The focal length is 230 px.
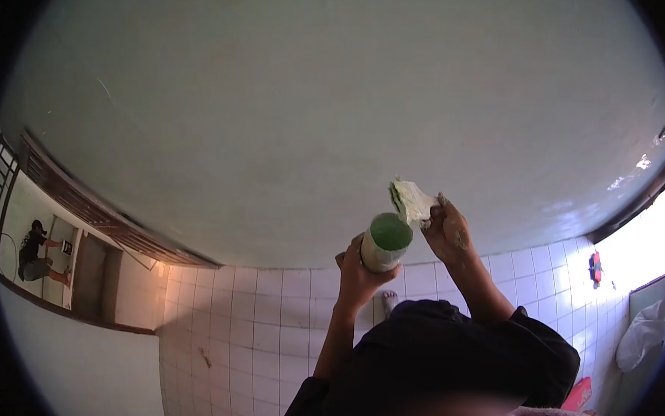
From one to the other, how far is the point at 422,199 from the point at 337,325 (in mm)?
289

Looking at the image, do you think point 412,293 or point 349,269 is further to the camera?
point 412,293

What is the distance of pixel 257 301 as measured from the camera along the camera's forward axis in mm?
1554

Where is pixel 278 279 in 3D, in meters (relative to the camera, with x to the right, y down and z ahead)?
(-0.401, 0.525, 1.611)

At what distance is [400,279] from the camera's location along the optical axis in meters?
1.417

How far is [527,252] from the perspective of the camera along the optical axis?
123.4 centimetres

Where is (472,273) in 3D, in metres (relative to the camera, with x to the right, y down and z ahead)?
(0.243, 0.115, 0.339)

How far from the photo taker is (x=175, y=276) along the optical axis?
1796 mm

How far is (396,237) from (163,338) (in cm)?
234.3

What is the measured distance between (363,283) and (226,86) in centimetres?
54.3

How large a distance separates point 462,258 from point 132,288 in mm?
3017

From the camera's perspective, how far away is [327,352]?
40.7 cm

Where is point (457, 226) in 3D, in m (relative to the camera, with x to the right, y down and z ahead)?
(0.209, 0.031, 0.347)

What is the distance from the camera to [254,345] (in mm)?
1404

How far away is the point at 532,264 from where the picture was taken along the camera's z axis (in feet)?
3.930

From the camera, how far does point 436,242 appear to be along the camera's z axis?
15.11 inches

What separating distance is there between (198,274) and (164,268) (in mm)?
539

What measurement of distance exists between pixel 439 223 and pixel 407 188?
11.9cm

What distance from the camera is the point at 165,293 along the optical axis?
170.6cm
